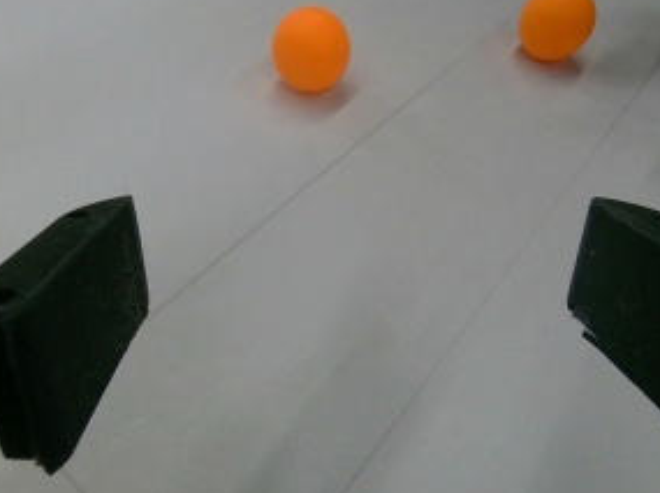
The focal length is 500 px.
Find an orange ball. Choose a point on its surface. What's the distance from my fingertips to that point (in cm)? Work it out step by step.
Where the fingertips would meet: pixel (348, 244), depth ≈ 10.8 cm
Orange ball: pixel (311, 40), depth ≈ 23.9 cm
Forward = object depth − fingertip depth = 23.9 − 10.8 = 13.1 cm
Right of the fingertips ≈ -1.2 cm
Down from the fingertips ≈ -10.3 cm
Total distance = √(forward² + right² + down²) = √(13.1² + (-1.2)² + (-10.3)²) = 16.7 cm
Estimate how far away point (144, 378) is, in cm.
17.0
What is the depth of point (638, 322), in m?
0.082
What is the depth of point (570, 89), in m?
0.283
